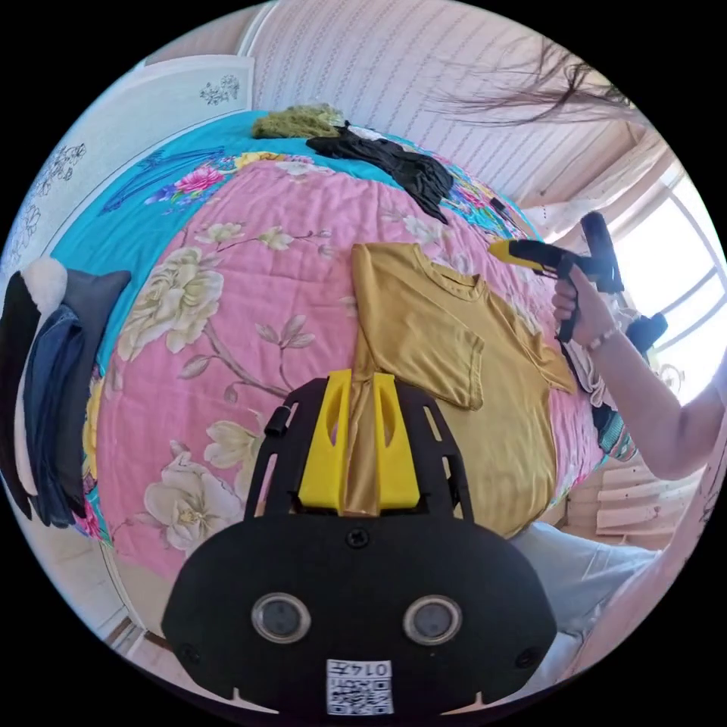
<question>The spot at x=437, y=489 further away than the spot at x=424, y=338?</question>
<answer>No</answer>
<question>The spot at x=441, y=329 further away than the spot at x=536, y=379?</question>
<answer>No</answer>
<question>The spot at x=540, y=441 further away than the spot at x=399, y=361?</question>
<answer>Yes</answer>
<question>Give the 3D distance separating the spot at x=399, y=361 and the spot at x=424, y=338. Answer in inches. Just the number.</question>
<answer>2.7</answer>
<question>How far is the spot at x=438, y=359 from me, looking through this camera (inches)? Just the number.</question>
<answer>12.4</answer>
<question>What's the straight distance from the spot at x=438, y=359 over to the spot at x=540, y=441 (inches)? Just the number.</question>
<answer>12.8</answer>
